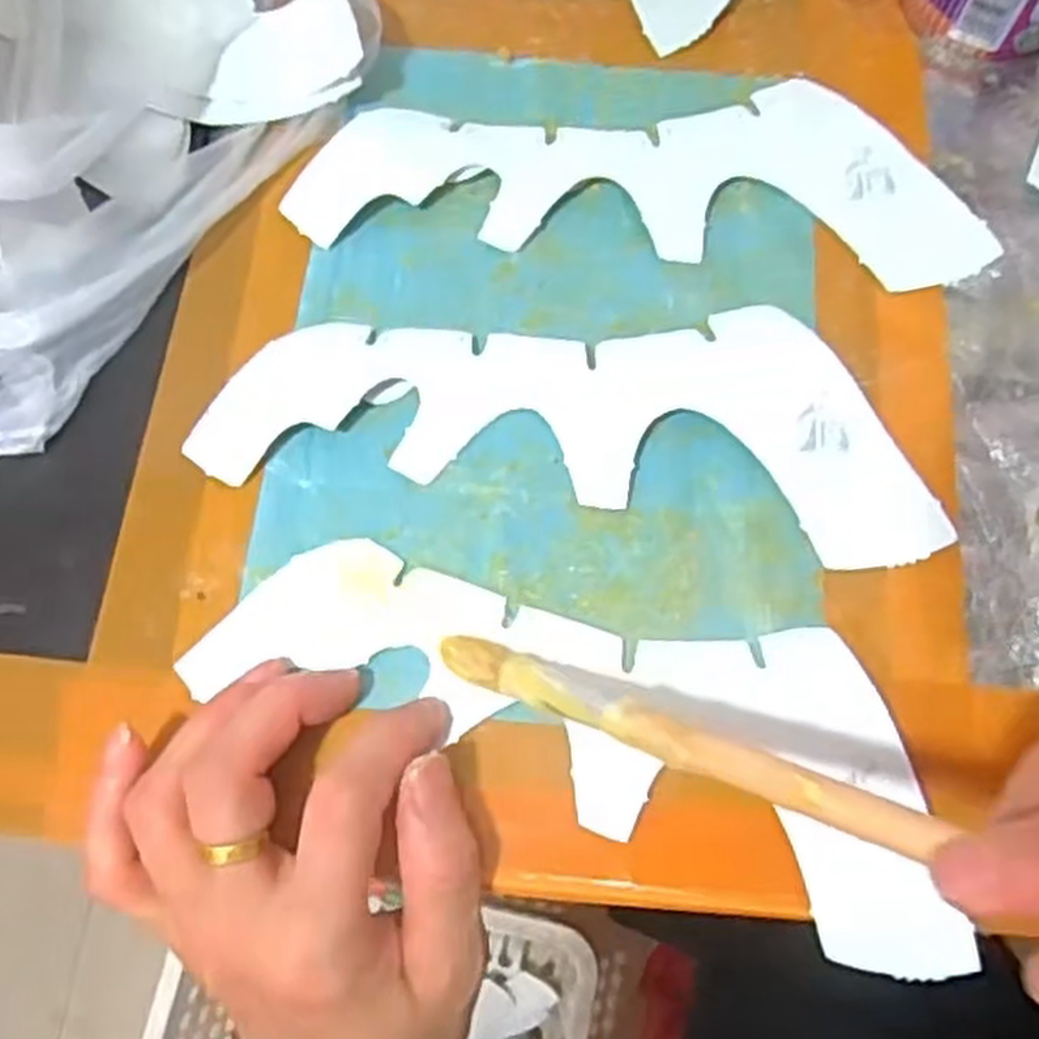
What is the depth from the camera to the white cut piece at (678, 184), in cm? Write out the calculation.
Opposite edges: (284, 198), (1002, 254)
Real size parallel to the image plane ≈ 24.8 cm
Apparent size = √((1002 - 284)² + (254 - 198)²) = 720 px
Focal length ≈ 990 px
Depth = focal length × real size / apparent size = 990 × 24.8 / 720 = 34.1 cm
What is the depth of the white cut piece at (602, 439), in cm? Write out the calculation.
Opposite edges: (194, 424), (953, 535)
Real size parallel to the image plane ≈ 24.3 cm
Apparent size = √((953 - 194)² + (535 - 424)²) = 767 px
Depth = focal length × real size / apparent size = 990 × 24.3 / 767 = 31.4 cm
